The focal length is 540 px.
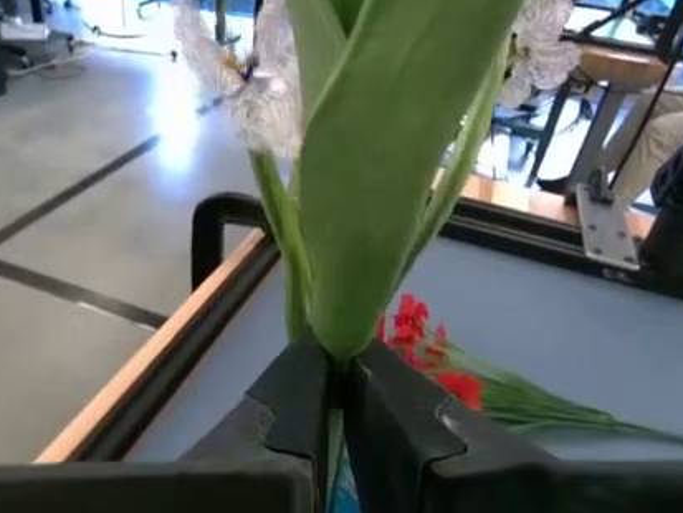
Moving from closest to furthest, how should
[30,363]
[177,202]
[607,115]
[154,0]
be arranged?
[30,363]
[607,115]
[177,202]
[154,0]

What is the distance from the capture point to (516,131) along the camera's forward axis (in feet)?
9.721

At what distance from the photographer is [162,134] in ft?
8.926

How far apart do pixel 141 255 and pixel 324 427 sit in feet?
6.229

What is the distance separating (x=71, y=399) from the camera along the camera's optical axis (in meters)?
1.286

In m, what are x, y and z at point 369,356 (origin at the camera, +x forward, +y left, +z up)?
(0.091, -0.004, -0.017)

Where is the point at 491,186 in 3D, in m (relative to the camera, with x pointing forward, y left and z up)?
(0.701, -0.187, 0.089)

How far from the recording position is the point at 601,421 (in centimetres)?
40.0

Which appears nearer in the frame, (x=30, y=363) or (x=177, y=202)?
(x=30, y=363)

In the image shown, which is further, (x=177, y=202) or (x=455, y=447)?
(x=177, y=202)

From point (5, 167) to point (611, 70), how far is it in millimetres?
2342

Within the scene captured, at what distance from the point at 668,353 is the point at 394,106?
496 millimetres

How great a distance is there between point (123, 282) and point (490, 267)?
1.434m

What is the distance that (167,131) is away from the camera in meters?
2.749

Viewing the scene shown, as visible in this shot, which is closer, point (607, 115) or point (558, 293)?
point (558, 293)

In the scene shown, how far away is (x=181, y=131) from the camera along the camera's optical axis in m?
2.772

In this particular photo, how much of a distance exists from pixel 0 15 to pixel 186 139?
1.833 m

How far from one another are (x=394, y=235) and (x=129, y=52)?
14.155 feet

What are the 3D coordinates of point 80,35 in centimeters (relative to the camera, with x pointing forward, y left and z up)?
(369.4, 189.2, 160.2)

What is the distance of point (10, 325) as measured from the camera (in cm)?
145.8

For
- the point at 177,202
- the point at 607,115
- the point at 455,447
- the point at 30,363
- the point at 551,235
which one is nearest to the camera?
the point at 455,447

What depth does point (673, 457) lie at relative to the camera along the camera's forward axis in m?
0.389

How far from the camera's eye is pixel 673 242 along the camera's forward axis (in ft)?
1.783
